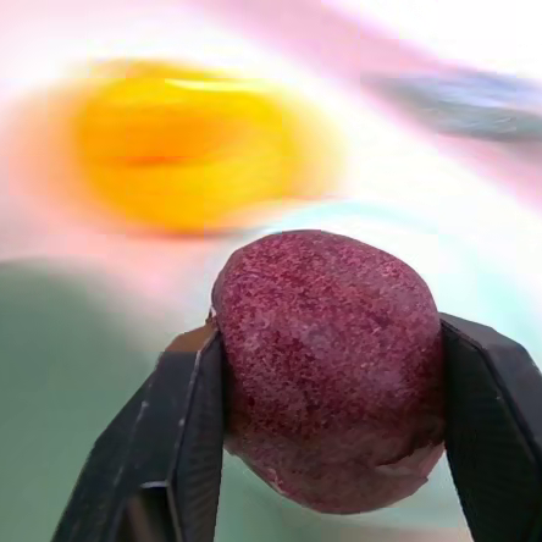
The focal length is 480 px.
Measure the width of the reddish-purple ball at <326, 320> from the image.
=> 37 millimetres
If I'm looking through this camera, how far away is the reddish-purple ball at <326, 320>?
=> 83 millimetres
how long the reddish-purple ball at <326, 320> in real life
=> 54 millimetres
